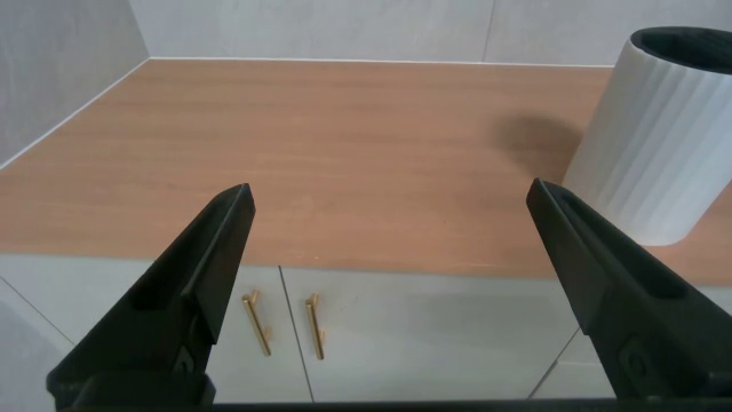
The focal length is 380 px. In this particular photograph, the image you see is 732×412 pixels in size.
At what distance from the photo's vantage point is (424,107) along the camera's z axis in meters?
0.699

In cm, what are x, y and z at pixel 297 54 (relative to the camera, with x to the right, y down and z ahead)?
(-15.5, -36.1, 85.6)

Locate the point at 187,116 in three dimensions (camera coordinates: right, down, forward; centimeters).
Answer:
(-31.6, -16.6, 65.3)

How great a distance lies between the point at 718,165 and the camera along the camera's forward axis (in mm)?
359

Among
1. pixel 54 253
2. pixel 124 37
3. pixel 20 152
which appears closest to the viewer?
pixel 54 253

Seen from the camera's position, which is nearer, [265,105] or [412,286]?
[412,286]

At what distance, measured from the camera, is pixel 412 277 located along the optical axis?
42.0cm

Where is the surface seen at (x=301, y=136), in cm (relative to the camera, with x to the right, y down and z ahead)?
(-10.4, -12.0, 60.7)

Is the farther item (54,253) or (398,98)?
(398,98)

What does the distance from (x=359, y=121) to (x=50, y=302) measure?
0.541 meters

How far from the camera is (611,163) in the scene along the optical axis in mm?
406

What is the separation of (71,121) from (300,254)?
1.739 ft

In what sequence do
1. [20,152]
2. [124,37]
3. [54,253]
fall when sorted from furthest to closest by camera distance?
[124,37] → [20,152] → [54,253]

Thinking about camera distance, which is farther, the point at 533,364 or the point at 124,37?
the point at 124,37

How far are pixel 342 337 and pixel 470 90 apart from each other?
0.547m

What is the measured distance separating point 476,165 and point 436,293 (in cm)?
21.4

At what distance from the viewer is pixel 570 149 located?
596mm

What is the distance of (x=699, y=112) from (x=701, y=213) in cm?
14.0

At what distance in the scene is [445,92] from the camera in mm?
755

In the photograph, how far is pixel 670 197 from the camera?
387 millimetres

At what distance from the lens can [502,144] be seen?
1.982ft

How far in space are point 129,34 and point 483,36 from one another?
781 mm

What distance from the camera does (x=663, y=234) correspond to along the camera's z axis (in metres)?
0.423
